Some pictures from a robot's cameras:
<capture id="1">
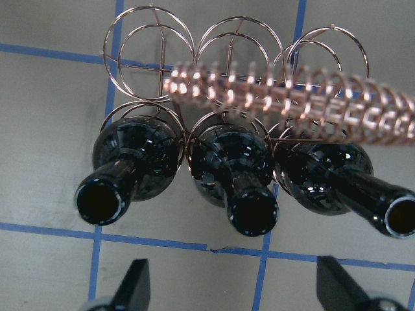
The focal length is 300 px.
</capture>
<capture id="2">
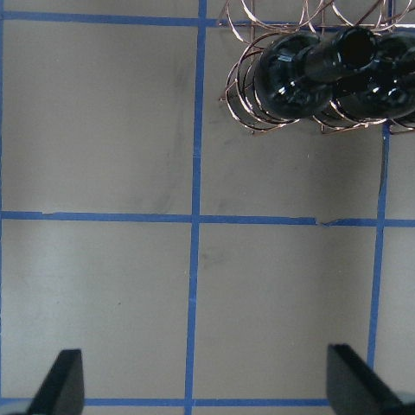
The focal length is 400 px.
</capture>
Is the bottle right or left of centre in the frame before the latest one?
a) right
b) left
b
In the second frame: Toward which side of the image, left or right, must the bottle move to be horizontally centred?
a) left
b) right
a
